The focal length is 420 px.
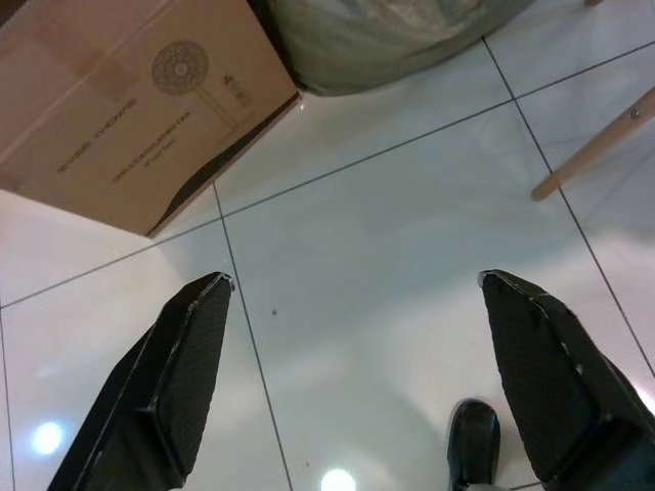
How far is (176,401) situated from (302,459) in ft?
2.167

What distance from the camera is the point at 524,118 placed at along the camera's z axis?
2.212 feet

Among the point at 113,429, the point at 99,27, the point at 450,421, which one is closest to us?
the point at 113,429

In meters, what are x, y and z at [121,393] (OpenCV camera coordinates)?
(-0.035, 0.025, 0.069)

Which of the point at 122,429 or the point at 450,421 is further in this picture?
the point at 450,421

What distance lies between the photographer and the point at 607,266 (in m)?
0.595

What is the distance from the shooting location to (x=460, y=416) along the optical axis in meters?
0.610

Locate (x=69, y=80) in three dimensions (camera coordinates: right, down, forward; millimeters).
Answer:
(-279, -174, 442)

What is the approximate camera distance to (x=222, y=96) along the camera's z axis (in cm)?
61.9

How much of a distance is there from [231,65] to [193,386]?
57.9cm

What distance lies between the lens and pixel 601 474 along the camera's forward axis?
67mm

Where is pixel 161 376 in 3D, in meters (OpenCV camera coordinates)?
(-0.029, 0.023, 0.072)

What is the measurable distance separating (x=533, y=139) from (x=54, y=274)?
907mm

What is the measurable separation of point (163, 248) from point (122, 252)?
8.0 cm

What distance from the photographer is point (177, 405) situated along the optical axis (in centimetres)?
7.4

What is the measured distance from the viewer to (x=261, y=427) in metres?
0.680

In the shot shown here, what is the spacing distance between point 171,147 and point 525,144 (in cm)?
55.4

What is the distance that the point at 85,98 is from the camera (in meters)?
0.472

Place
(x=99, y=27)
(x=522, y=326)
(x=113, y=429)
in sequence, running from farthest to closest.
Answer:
1. (x=99, y=27)
2. (x=522, y=326)
3. (x=113, y=429)

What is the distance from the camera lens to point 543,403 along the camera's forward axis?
8.0 cm

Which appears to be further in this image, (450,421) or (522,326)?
(450,421)

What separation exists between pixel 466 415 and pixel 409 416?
0.082 m

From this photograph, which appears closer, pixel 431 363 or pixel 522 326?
pixel 522 326
